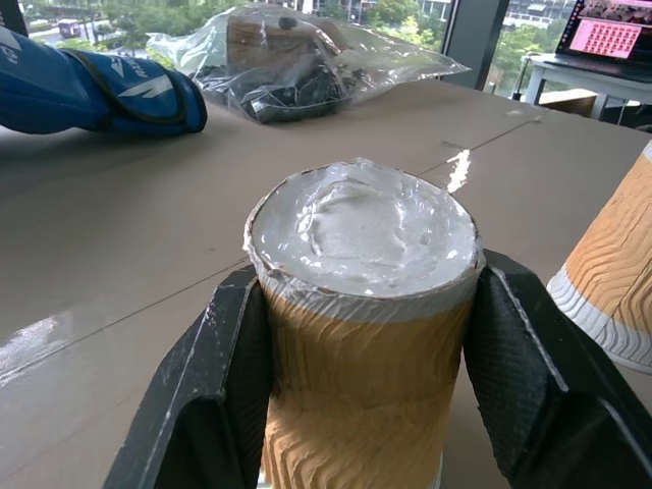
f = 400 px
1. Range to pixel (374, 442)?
Seen from the camera, pixel (374, 442) lies at a depth of 8.4 cm.
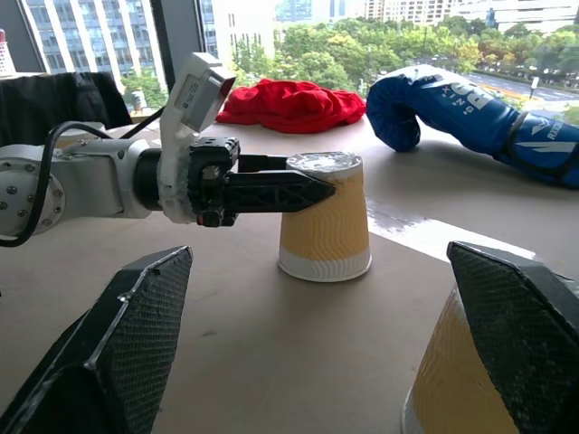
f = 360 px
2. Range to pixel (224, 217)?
Seen from the camera, pixel (224, 217) lies at a depth of 25.1 cm.
